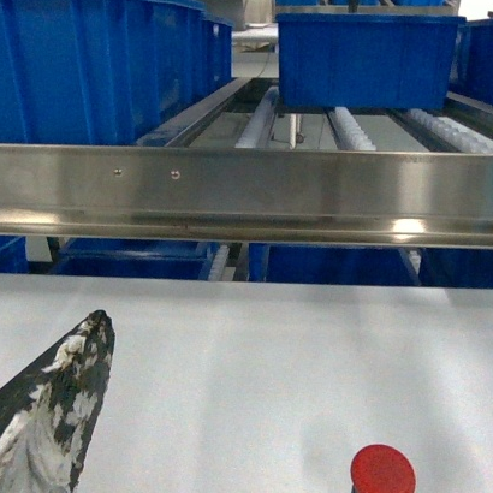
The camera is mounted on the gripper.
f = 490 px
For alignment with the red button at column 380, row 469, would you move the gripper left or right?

right

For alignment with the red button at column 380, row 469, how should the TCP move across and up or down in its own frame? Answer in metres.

0.054 to the right and 0.206 down

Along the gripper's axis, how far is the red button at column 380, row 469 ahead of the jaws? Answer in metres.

0.093

